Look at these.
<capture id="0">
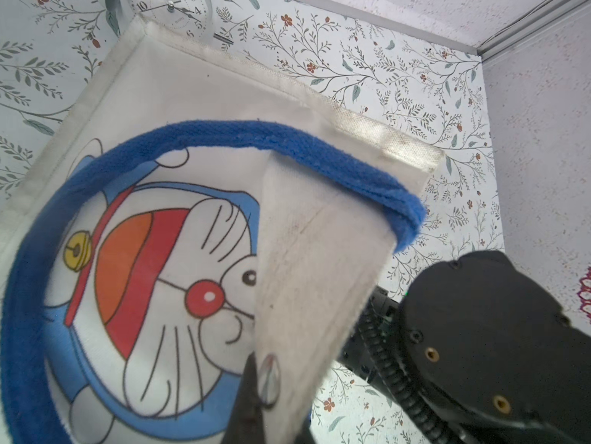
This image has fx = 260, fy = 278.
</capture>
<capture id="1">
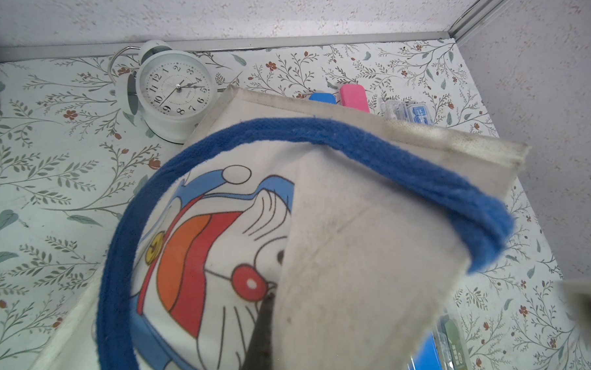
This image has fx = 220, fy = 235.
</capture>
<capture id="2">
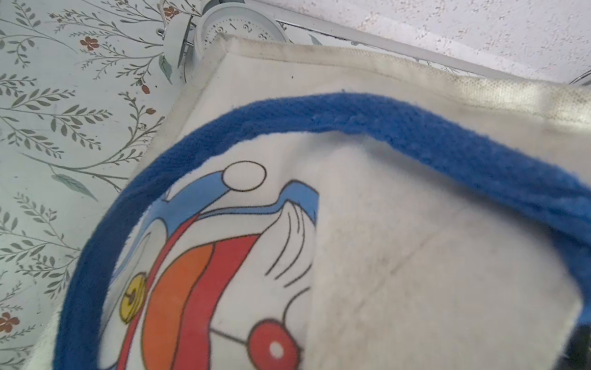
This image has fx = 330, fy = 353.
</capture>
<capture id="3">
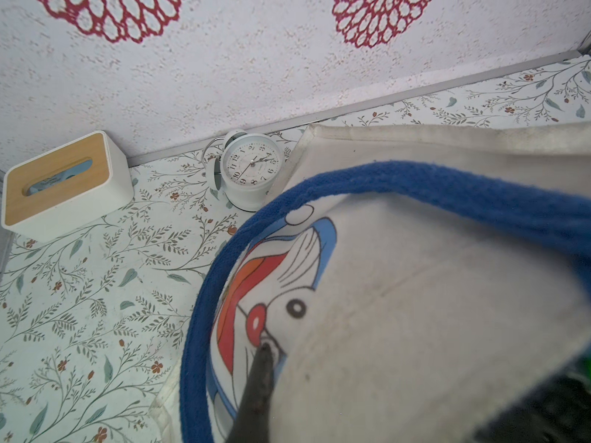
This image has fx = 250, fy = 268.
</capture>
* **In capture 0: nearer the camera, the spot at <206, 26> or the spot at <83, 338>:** the spot at <83, 338>
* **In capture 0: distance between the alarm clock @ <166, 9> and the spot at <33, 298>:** 31 cm
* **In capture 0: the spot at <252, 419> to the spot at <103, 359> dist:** 9 cm
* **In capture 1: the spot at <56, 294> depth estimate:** 23 cm
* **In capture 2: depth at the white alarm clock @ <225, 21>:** 36 cm
